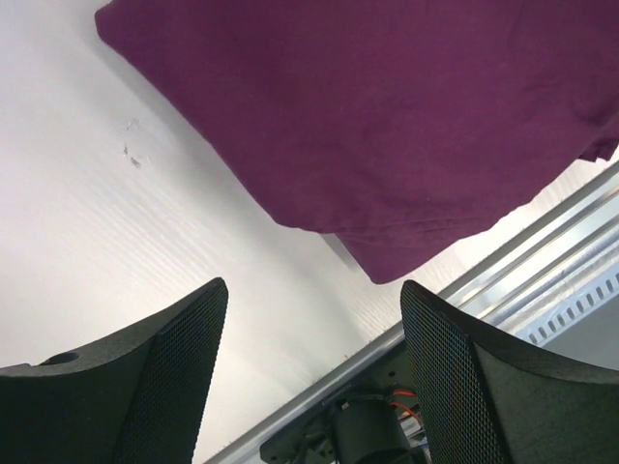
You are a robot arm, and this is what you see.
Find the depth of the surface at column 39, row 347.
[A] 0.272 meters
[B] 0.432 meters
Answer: A
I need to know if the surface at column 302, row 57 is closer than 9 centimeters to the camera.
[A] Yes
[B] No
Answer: B
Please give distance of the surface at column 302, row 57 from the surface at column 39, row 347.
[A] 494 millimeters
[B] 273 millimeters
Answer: B
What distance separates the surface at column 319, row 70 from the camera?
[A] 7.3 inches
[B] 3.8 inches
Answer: A
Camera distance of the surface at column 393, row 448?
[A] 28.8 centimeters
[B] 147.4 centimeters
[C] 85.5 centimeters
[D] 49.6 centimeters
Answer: A
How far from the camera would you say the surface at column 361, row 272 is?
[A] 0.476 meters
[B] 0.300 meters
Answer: B
